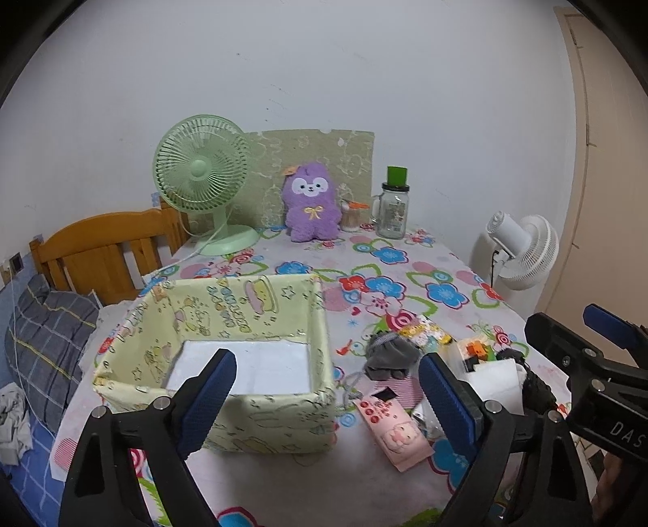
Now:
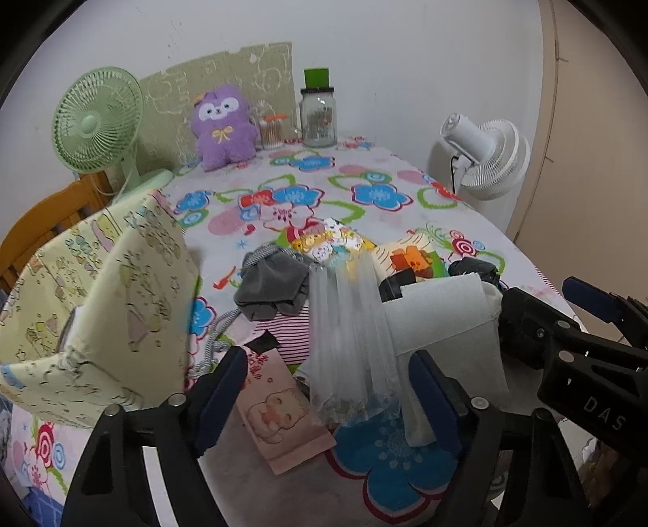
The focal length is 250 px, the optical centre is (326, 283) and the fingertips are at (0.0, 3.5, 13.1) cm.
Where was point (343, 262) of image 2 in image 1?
[435, 348]
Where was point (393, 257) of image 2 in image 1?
[468, 347]
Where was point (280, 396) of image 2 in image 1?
[402, 425]
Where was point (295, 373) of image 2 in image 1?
[413, 412]
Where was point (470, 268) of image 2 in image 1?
[509, 355]
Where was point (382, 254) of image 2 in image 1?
[461, 345]
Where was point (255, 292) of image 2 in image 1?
[387, 362]
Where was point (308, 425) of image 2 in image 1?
[419, 442]
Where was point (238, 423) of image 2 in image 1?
[371, 443]
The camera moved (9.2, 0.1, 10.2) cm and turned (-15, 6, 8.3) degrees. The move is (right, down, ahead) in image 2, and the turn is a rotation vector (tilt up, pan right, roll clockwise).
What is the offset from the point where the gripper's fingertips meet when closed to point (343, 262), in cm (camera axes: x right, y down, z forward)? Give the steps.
Same point in image 1: (435, 348)
Lens distortion: too large to triangulate
Estimated depth ≈ 16.2 cm
Right of the camera = (x - centre x) · depth / focal length = (343 - 326) · 16.2 / 250 = 1.1 cm
Down from the camera = (y - centre y) · depth / focal length = (262 - 283) · 16.2 / 250 = -1.4 cm
From the fingertips = (right, down, depth) - fingertips = (1.1, -1.4, 16.2) - (0.0, 3.5, 13.1) = (1.1, -4.9, 3.1) cm
Would closing now pinch that exact spot? no
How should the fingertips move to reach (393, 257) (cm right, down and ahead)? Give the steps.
Same point in image 1: (468, 347)
Lens distortion: too large to triangulate
Estimated depth ≈ 16.5 cm
Right of the camera ≈ 4.6 cm
Down from the camera ≈ -1.8 cm
From the fingertips = (right, down, depth) - fingertips = (4.6, -1.8, 16.5) - (0.0, 3.5, 13.1) = (4.6, -5.3, 3.4) cm
Would closing now pinch that exact spot? no
